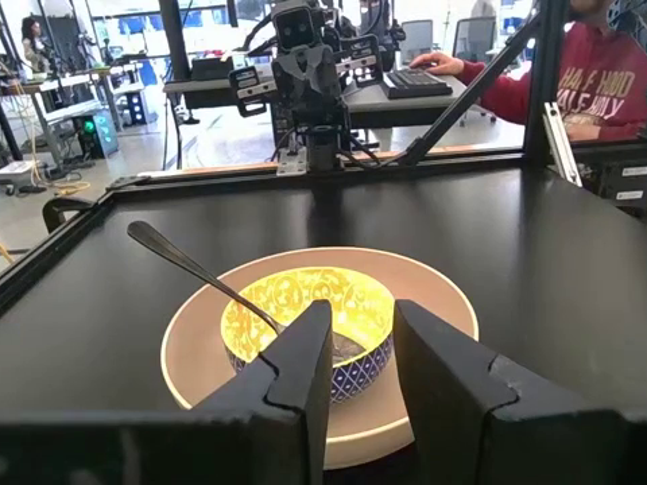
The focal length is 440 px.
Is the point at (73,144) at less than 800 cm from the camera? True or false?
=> True.
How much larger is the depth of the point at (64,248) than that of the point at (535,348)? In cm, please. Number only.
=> 24.3
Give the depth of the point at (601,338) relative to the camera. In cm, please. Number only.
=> 34.2
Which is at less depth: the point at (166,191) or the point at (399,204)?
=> point at (399,204)
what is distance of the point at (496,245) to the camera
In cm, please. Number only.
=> 49.8
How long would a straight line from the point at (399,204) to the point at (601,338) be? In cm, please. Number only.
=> 34.0
